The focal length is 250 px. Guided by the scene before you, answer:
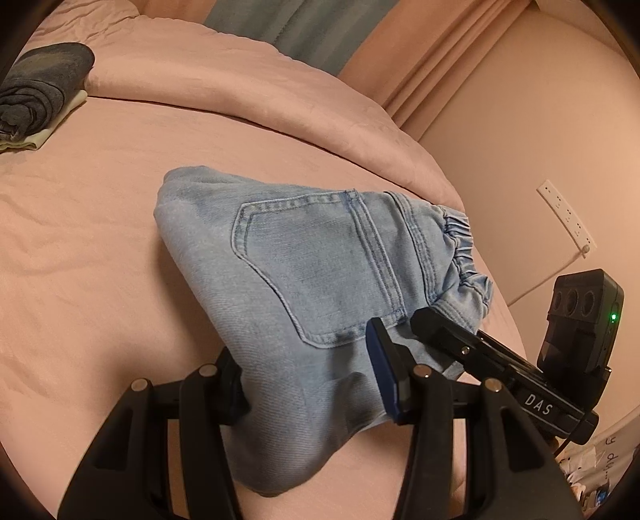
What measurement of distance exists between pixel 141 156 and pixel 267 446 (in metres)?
0.29

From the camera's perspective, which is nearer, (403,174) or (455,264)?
(455,264)

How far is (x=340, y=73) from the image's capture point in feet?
3.41

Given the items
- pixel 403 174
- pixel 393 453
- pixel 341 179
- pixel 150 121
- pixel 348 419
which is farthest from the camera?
pixel 403 174

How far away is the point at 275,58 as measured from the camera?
0.67 m

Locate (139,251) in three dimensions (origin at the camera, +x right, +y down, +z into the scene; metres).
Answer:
(-0.133, -0.008, 0.148)

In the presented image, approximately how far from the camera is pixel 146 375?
0.10 metres

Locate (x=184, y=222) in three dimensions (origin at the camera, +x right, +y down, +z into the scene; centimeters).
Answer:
(-7.7, -2.3, 12.5)

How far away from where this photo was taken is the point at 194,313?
0.483ft

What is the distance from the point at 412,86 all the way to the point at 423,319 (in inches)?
62.63

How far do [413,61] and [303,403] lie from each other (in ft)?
5.38

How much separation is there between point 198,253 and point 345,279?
8.8 cm

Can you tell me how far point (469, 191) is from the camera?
1.20 m

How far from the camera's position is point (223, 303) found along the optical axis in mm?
100

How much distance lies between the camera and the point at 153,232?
0.540 feet

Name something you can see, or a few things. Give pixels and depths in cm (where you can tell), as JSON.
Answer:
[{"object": "wall socket", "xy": [565, 213]}, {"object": "rolled pink duvet", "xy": [248, 88], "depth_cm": 37.6}]

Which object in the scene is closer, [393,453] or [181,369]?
[181,369]

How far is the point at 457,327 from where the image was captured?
0.464 ft
